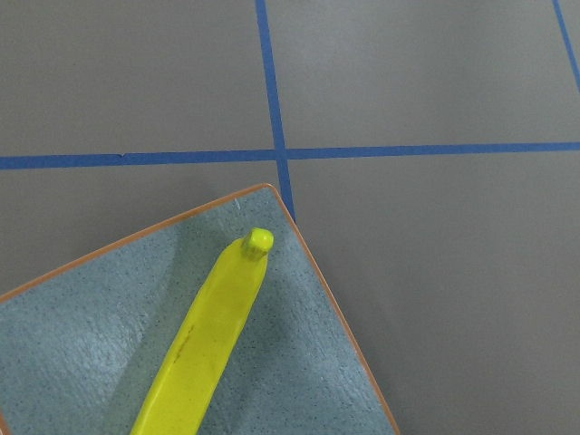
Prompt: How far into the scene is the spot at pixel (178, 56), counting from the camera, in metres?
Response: around 0.37 metres

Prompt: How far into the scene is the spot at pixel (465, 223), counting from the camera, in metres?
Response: around 0.42 metres

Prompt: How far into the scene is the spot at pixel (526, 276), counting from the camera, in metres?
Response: around 0.43 metres

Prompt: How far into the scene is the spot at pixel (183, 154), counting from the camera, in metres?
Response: around 0.35 metres

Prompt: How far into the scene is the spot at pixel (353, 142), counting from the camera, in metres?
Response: around 0.41 metres

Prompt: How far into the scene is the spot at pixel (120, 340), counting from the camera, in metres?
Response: around 0.26 metres

